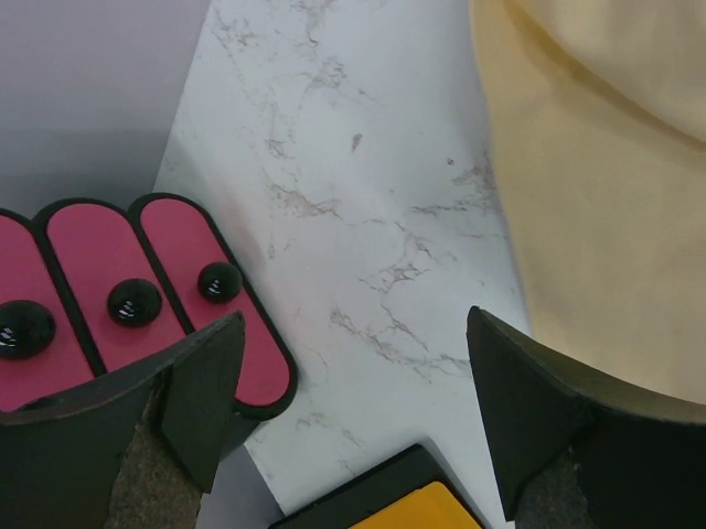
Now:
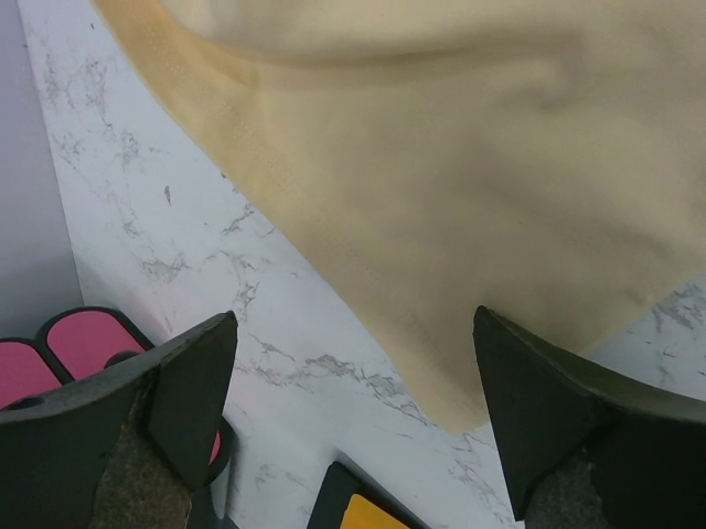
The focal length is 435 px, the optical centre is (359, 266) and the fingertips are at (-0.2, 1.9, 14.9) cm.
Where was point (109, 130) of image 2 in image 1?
[310, 46]
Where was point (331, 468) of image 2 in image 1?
[414, 449]
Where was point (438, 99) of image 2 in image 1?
out of view
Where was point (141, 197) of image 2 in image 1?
[314, 127]
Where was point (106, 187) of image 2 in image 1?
[266, 95]
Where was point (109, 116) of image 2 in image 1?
[320, 33]
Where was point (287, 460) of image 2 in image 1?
[353, 419]
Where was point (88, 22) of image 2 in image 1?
out of view
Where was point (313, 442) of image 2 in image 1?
[401, 419]
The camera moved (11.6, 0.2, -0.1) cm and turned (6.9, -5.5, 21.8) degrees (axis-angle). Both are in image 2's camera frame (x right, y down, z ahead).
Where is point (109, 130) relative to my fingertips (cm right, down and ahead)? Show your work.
Same point in image 1: (310, 46)
Lens distortion: small
Without the rotation = (310, 46) rotated by (-6.9, 5.5, -21.8) degrees = (289, 133)
Shift in x = 289 − 109 = 180 px
Pixels from centre = 289 − 359 = -70 px
Depth = (focal length × move right − pixels from centre × move ahead) / shift = (435 × 11.6 − (-70) × (-0.1)) / 180 = (5046 − 7) / 180 = 5039 / 180 = 28.0 cm
Right of the camera ≈ -16.3 cm
Down from the camera ≈ -8.9 cm
From the fingertips = (right, down, depth) − fingertips = (-16.3, -8.9, 28.0) − (-0.2, 1.9, 14.9) = (-16.1, -10.8, 13.1) cm
Between the fingers? no
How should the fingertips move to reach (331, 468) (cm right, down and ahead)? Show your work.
Same point in image 1: (414, 449)
Lens distortion: small
Without the rotation = (414, 449) rotated by (-6.9, 5.5, -21.8) degrees = (541, 473)
Shift in x = 541 − 331 = 210 px
Pixels from centre = 541 − 359 = 182 px
Depth = (focal length × move right − pixels from centre × move ahead) / shift = (435 × 11.6 − 182 × (-0.1)) / 210 = (5046 − (-18.2)) / 210 = 5064.2 / 210 = 24.1 cm
Right of the camera ≈ -1.6 cm
Down from the camera ≈ 11.4 cm
From the fingertips = (right, down, depth) − fingertips = (-1.6, 11.4, 24.1) − (-0.2, 1.9, 14.9) = (-1.4, 9.5, 9.2) cm
Between the fingers? no
